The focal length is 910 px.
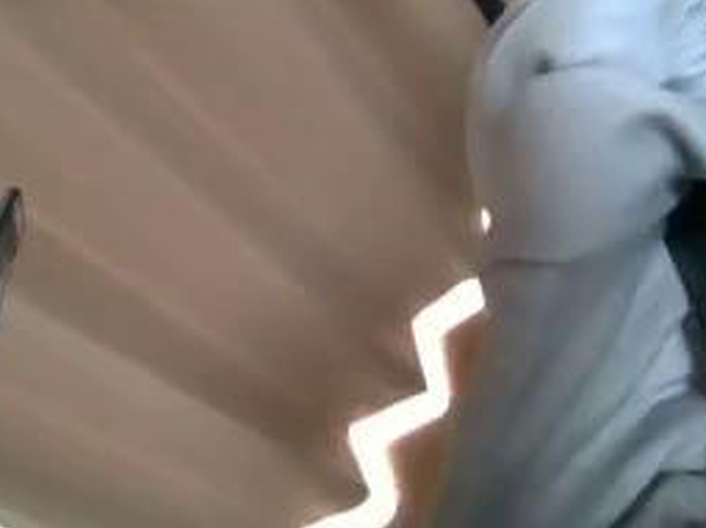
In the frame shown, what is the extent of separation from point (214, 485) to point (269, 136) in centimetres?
40.9

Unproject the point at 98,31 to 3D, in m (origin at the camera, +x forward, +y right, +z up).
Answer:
(0.807, -0.234, 0.215)

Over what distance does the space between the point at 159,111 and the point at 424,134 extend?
0.401 metres

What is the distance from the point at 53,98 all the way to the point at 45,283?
17.4 centimetres

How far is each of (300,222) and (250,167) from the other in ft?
0.340

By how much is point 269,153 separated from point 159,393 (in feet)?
0.946

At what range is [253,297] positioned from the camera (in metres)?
1.014

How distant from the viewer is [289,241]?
1.040 metres

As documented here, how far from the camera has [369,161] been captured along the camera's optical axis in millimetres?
1099

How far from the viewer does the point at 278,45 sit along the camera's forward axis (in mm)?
957

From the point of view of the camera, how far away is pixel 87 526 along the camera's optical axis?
36.72 inches

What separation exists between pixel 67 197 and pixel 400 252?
48.8 cm

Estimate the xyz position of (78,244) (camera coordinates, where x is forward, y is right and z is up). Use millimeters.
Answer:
(849, -264, 20)

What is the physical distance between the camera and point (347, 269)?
1126 millimetres

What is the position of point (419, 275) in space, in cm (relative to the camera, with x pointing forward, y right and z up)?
(122.2, 8.8, -1.3)

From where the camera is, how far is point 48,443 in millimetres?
881

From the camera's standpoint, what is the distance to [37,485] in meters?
0.881

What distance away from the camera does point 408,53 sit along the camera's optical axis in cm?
109.8
